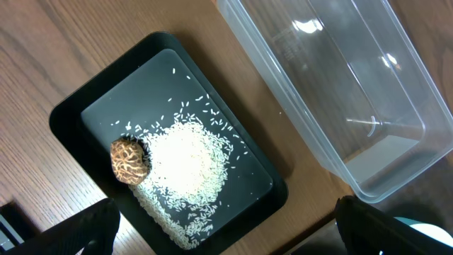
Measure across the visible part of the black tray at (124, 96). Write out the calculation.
Actual size ≈ 28.5 cm
Edges: (103, 71), (234, 241)
Apparent size = √((234 - 103)² + (241 - 71)²) = 215 px
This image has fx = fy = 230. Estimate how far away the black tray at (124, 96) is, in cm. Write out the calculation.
Distance = focal length · actual size / apparent size = 230 · 28.5 / 215 = 30.5 cm
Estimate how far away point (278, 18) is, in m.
0.319
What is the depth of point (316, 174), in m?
0.341
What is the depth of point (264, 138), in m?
0.332
